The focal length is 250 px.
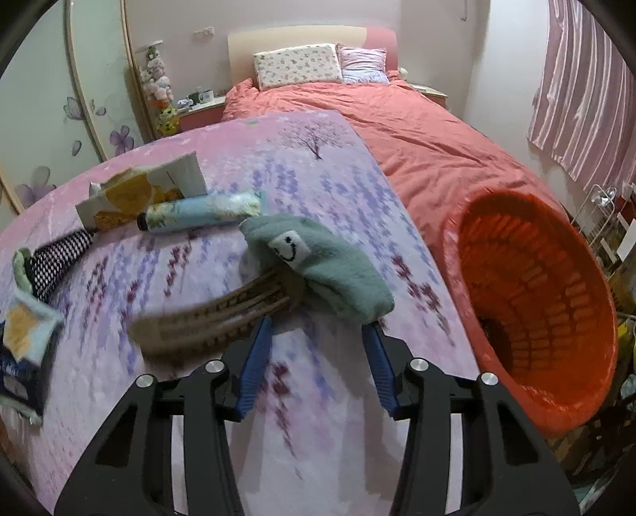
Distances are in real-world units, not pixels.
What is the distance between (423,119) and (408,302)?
4.259 feet

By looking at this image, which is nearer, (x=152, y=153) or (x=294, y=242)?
(x=294, y=242)

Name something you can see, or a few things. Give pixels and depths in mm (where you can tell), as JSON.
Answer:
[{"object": "teal sock", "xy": [318, 261], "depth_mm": 123}, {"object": "orange basket", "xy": [537, 302]}]

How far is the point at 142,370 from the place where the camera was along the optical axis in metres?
0.106

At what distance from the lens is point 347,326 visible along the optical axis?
0.419 feet

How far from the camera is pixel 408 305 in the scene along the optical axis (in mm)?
135

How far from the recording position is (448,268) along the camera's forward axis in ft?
0.531

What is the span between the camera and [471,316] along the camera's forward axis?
0.135 m

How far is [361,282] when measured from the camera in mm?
114

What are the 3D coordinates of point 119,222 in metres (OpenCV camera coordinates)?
(-0.202, -0.036, 0.185)

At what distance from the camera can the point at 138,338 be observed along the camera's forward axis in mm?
106

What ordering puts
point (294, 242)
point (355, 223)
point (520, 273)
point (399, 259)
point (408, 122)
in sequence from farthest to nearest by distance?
1. point (408, 122)
2. point (520, 273)
3. point (355, 223)
4. point (399, 259)
5. point (294, 242)

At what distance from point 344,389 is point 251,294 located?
0.072 meters

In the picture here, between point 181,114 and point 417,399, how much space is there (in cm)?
209.1

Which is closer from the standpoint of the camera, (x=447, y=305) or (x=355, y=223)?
(x=447, y=305)

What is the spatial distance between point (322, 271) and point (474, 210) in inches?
8.27

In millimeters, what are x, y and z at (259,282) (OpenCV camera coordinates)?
(-34, 14, 140)

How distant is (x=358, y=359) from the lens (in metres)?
0.116
